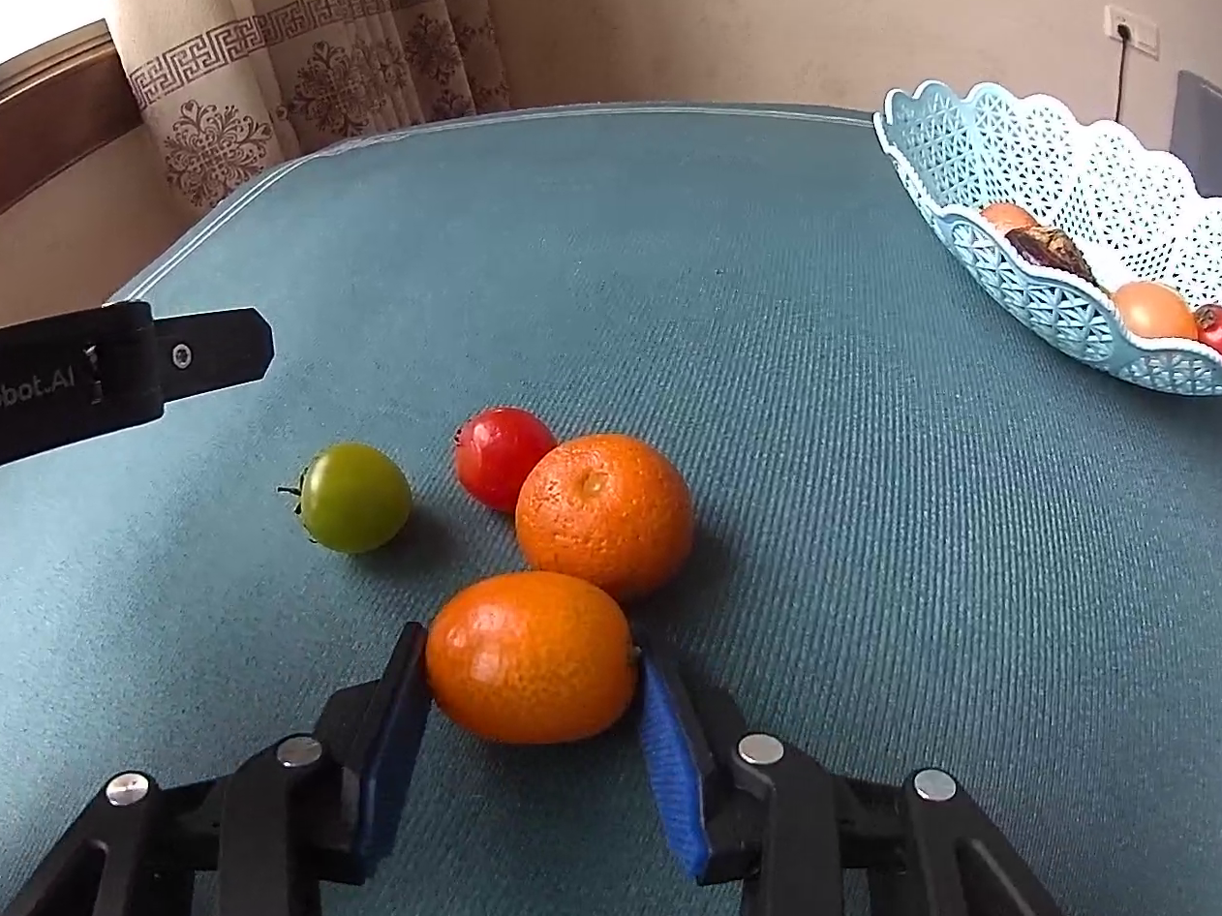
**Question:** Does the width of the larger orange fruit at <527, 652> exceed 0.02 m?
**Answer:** yes

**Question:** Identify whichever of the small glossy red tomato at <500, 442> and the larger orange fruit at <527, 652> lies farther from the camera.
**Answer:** The farther one is the small glossy red tomato.

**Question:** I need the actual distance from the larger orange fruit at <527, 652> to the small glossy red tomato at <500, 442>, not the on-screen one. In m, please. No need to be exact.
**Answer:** My estimate is 0.06 m.

